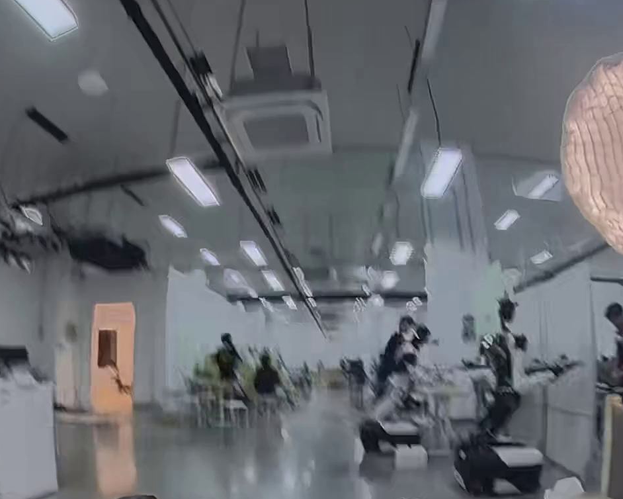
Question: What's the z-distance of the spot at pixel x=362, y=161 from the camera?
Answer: 7.704 meters

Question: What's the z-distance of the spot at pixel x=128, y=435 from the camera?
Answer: 4.409 meters

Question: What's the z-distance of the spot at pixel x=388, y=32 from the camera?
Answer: 4.617 meters

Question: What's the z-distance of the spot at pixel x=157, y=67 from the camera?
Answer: 4.993 meters

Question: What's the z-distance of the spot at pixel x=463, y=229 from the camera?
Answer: 6.691 meters

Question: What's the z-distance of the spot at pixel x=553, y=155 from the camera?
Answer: 6.768 meters

